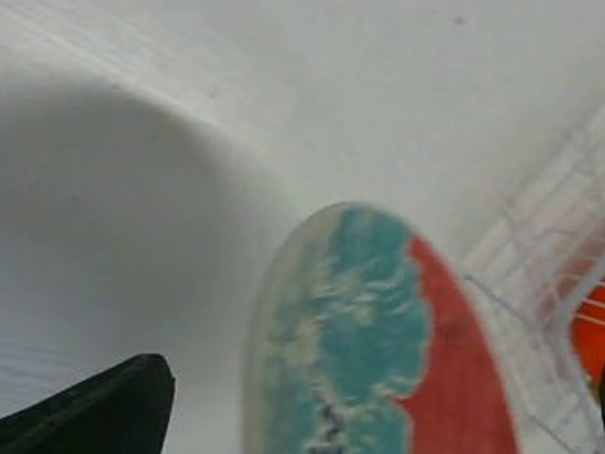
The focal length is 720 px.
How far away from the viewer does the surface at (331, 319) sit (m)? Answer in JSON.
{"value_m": 0.266}

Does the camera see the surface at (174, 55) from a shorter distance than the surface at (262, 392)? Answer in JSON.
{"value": false}

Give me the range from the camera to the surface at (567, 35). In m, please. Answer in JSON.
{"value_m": 0.545}

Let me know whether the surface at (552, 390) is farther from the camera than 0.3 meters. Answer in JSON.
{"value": true}

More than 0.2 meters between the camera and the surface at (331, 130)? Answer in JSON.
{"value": true}

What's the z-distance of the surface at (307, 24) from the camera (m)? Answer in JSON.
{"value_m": 0.412}

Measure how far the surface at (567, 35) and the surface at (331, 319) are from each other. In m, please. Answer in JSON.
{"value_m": 0.386}

